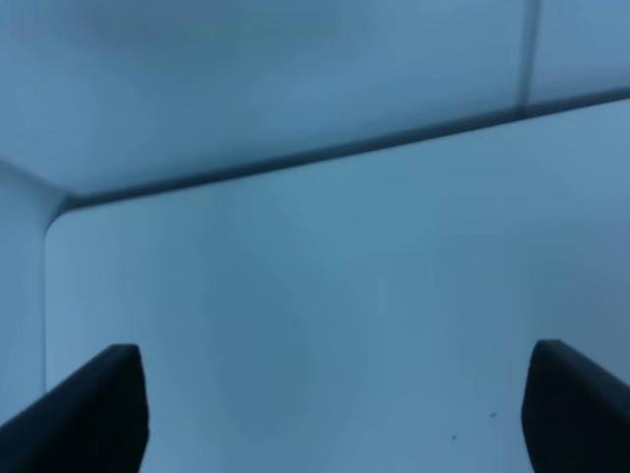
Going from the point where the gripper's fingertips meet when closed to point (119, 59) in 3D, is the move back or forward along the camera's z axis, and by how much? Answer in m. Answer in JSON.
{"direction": "forward", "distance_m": 0.246}

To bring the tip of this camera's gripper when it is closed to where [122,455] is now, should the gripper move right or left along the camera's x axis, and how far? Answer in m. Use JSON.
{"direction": "left", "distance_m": 0.040}

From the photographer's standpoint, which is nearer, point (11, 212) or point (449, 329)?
point (449, 329)

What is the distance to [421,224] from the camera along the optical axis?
0.457 meters

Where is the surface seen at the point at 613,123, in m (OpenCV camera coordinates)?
(0.214, -0.085, 0.440)

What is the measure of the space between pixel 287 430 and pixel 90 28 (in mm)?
300

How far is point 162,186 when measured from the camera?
0.550m

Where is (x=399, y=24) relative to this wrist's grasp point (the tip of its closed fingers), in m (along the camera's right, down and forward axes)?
(0.044, -0.160, 0.238)

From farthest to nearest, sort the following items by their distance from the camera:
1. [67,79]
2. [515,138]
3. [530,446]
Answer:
[515,138], [67,79], [530,446]

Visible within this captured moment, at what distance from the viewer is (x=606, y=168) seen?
17.05 inches

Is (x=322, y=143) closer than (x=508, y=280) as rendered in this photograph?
No

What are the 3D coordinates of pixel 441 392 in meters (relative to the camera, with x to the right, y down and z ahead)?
(0.086, 0.108, 0.424)

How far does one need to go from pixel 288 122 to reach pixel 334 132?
0.142 feet

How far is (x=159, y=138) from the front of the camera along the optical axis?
0.478 m

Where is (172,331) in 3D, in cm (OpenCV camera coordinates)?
(-12.0, 7.4, 48.8)

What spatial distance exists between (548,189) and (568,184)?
0.014 metres

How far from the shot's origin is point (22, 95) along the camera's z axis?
1.314ft

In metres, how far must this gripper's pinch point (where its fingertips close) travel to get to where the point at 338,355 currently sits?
0.330

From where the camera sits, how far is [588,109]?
0.448 m

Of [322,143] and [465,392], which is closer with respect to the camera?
[465,392]

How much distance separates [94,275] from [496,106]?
0.365 metres

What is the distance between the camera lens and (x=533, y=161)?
44.7cm

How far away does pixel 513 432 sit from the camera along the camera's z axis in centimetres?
40.7

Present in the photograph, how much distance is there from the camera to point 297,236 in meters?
0.481

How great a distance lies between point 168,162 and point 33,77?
6.05 inches

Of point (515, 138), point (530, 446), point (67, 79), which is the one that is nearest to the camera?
point (530, 446)

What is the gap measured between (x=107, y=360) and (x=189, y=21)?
0.273 m
